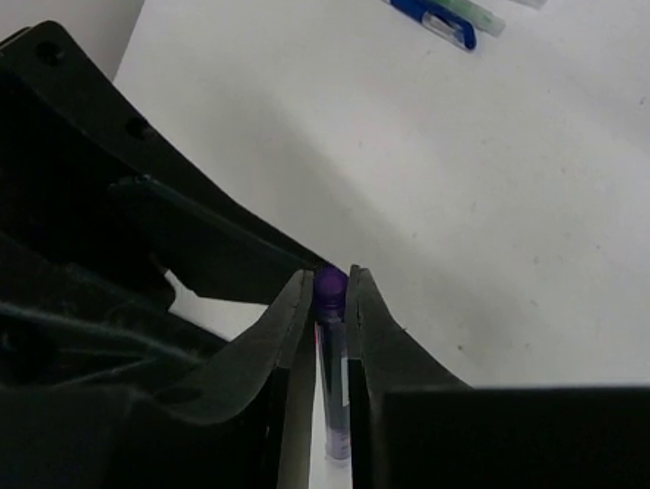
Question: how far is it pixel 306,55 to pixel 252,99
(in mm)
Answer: Close to 63 mm.

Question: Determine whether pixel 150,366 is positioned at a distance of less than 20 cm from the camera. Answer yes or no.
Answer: yes

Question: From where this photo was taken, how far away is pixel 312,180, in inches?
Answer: Maybe 15.2 in.

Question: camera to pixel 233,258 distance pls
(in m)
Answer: Approximately 0.179 m.

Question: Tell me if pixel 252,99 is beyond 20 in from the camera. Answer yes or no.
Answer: no

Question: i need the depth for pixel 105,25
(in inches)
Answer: Its depth is about 23.7 in.

